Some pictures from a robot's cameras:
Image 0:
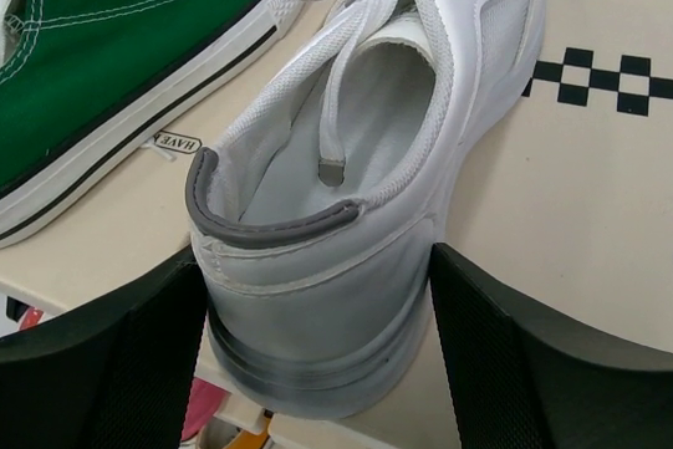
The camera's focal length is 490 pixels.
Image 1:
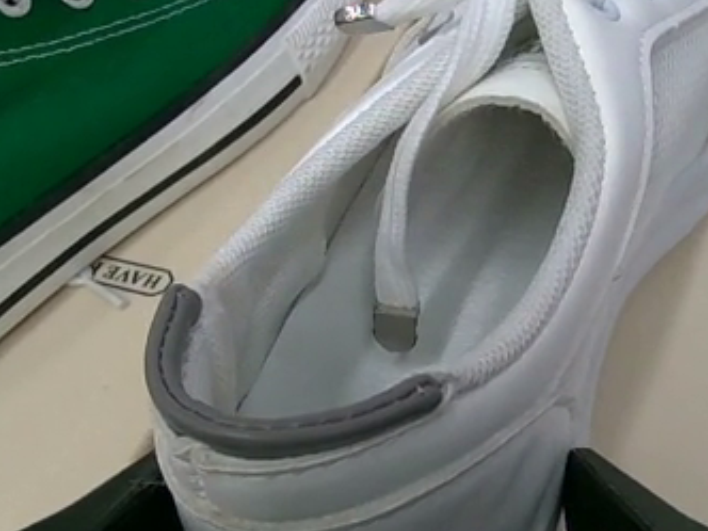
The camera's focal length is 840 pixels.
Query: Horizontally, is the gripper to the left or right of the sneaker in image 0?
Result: Right.
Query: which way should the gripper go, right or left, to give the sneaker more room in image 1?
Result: Right.
